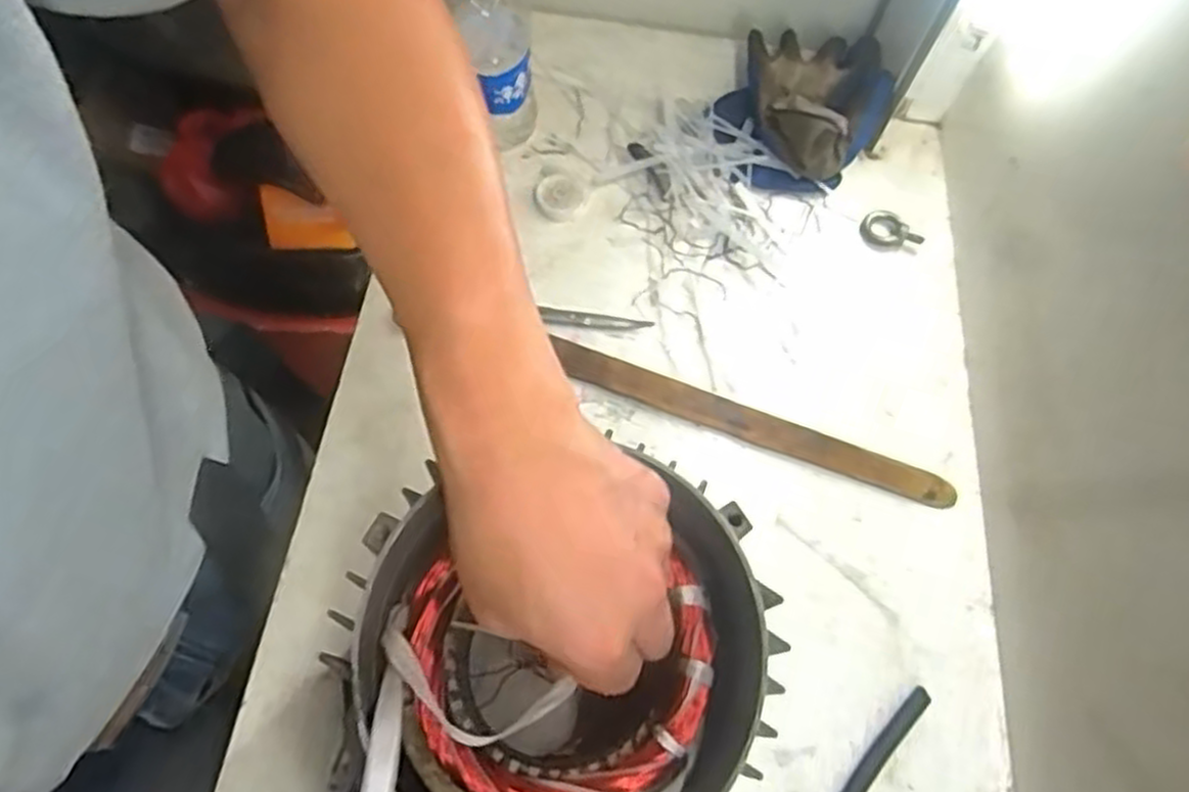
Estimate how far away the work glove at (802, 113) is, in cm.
67.9
